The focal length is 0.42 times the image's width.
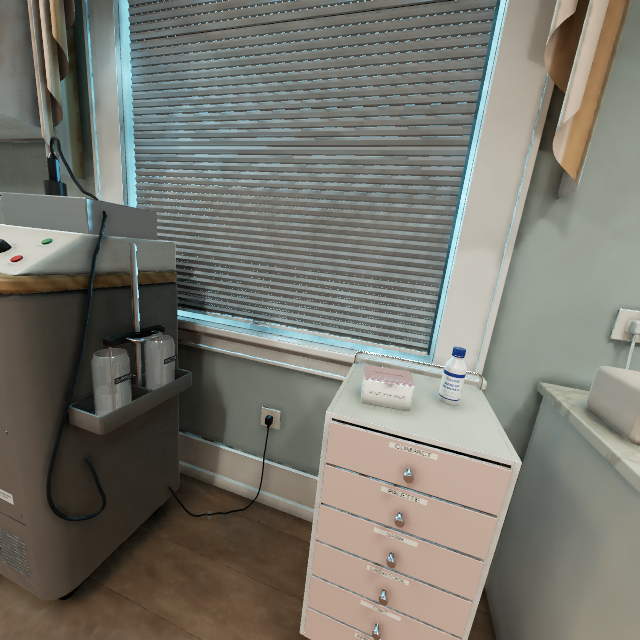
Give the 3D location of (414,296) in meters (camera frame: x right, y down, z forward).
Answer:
(0.309, -0.077, 0.933)

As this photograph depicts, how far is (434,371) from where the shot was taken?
0.886 m

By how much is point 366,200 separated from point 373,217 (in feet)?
0.195

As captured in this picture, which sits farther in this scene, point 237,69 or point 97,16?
point 97,16

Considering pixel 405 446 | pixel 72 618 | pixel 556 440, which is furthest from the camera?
pixel 72 618

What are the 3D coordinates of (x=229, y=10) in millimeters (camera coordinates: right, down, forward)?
(-299, -1023, 941)

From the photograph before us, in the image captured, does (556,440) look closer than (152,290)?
Yes

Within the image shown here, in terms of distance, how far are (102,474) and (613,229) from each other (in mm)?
1541

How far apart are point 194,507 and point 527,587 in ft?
3.780

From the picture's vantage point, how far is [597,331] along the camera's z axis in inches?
31.03

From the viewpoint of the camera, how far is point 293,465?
1.182 metres

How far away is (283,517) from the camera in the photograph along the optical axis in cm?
117.7

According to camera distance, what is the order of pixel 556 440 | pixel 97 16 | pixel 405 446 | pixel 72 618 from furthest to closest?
pixel 97 16
pixel 72 618
pixel 556 440
pixel 405 446

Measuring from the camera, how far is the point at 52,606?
2.715ft

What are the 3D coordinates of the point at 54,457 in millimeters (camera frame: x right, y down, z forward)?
(-634, 328, 680)

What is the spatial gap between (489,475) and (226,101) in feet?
4.334

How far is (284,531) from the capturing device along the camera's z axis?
111.9 centimetres

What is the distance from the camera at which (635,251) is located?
0.732m

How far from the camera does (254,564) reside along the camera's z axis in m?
0.992

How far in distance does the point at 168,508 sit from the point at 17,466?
25.94 inches

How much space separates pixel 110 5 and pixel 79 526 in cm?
170.4

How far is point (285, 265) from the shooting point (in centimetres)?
104.9
